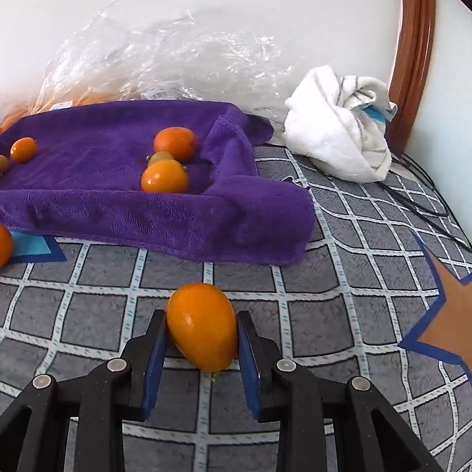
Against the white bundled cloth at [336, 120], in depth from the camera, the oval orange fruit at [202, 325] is closer.
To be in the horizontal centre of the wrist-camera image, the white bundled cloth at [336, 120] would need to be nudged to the left.
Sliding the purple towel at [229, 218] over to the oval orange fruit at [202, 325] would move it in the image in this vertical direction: down.
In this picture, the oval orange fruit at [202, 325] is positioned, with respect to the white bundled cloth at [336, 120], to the left.
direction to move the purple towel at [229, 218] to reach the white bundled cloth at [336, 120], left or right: right
